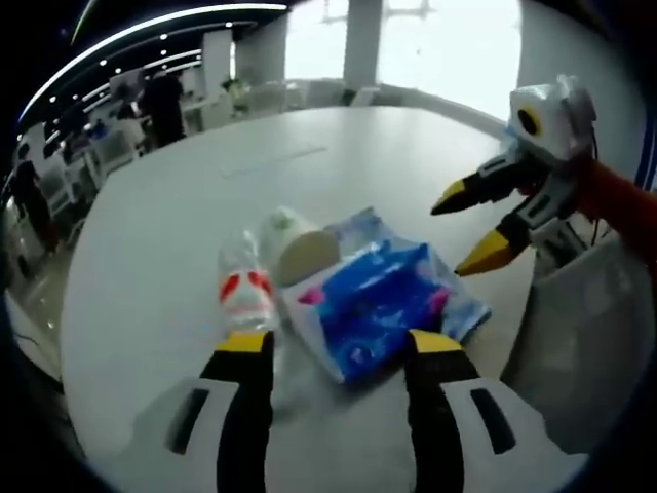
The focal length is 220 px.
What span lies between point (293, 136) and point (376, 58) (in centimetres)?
257.0

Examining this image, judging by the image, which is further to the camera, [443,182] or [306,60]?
[306,60]

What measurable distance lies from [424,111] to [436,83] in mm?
736

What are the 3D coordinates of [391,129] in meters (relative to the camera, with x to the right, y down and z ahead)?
(0.225, -0.460, 0.804)

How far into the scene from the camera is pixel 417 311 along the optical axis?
171 mm

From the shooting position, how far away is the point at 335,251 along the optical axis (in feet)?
0.732

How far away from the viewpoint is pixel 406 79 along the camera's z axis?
203.9cm

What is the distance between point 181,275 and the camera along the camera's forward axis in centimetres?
22.7

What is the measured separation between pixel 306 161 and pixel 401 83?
2547 mm

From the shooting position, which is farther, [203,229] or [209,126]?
[209,126]

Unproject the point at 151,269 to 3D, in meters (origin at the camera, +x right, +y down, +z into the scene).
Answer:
(-0.266, 0.041, 0.225)

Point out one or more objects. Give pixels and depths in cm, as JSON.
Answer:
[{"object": "table", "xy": [258, 154], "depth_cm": 51.9}, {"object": "bottle", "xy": [244, 288], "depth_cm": 16.4}]

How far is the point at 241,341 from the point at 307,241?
12.0cm

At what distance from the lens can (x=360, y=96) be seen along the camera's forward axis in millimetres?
1233

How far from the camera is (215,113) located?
2.191 meters

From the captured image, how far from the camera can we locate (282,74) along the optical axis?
3444mm

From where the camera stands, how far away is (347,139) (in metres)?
0.641

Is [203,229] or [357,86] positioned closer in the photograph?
[203,229]
